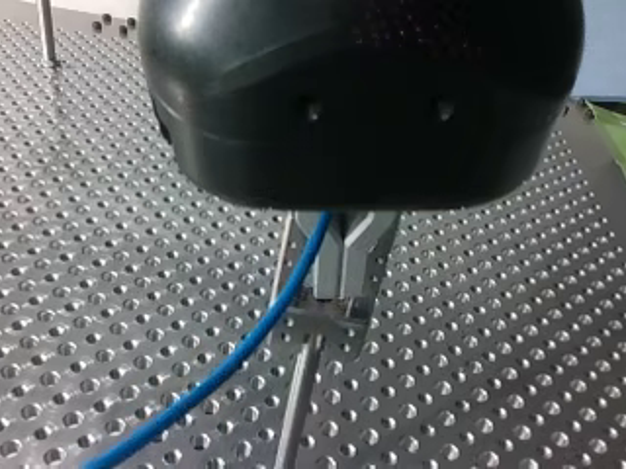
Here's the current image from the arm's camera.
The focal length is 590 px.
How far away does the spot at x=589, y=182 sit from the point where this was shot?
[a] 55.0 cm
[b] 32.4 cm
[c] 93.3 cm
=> a
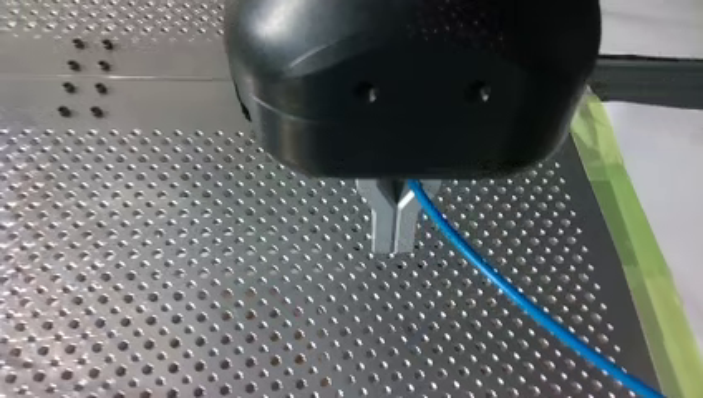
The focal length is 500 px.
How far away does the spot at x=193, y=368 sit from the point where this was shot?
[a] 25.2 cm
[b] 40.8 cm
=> b
